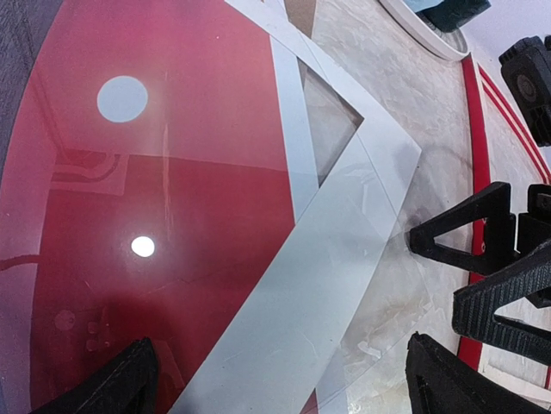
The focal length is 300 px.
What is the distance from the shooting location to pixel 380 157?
0.621ft

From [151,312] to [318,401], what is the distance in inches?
3.39

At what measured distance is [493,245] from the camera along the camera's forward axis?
162 mm

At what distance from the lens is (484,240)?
6.61 inches

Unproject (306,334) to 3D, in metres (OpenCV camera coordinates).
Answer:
(0.014, 0.057, 0.129)

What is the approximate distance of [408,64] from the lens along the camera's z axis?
0.261 m

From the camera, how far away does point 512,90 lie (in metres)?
0.116

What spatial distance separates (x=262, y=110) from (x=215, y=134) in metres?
0.031

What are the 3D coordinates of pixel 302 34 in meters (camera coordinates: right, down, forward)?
(0.018, -0.121, 0.190)

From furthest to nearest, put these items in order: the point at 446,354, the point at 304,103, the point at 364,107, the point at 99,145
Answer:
the point at 364,107 > the point at 304,103 > the point at 99,145 > the point at 446,354

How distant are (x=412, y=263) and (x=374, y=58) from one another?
0.172 m

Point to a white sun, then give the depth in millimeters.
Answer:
(120, 98), 119 millimeters

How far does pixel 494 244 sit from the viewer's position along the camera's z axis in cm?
16.2

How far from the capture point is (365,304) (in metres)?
0.152

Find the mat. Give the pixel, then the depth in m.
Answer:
(327, 260), 0.145 m

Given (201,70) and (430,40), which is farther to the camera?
(430,40)

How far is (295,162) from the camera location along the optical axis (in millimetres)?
153

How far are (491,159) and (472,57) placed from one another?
206mm

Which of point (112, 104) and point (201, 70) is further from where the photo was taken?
point (201, 70)
